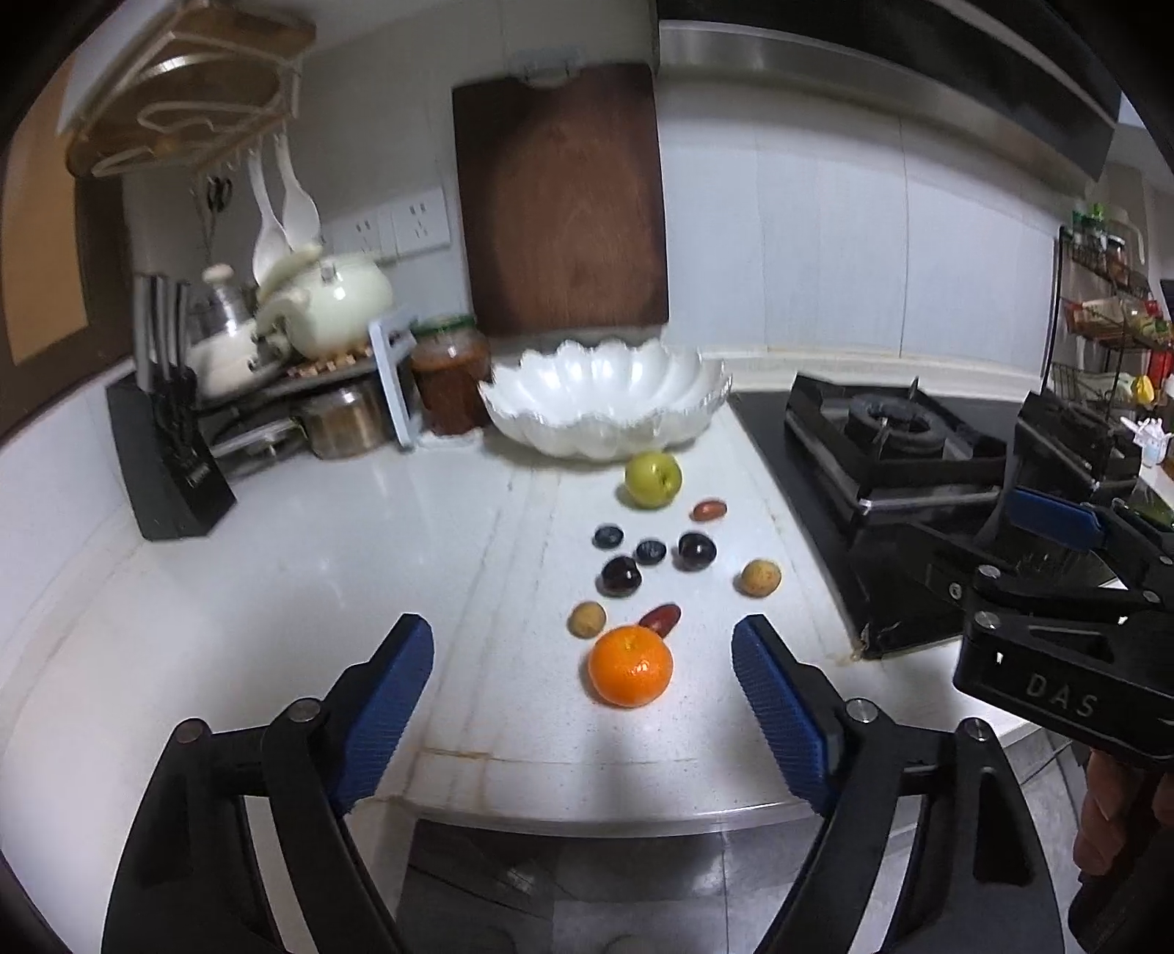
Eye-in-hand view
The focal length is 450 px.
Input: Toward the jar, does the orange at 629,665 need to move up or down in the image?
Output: up
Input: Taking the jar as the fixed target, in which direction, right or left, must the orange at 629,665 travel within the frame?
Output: left
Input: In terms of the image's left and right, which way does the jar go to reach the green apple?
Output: right
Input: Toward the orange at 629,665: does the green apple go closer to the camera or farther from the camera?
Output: closer
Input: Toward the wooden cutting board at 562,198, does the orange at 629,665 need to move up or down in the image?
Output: up
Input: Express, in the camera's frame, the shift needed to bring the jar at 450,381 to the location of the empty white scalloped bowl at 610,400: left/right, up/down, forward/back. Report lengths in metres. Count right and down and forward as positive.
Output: (+0.192, +0.007, +0.086)
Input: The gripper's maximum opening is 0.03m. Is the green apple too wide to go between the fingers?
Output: yes
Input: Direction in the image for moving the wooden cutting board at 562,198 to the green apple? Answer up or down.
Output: down
